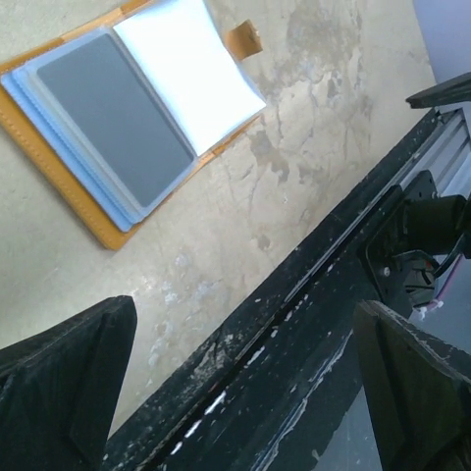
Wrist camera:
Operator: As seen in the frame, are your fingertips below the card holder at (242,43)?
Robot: Yes.
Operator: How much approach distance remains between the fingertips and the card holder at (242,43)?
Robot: Close to 21.0 cm.
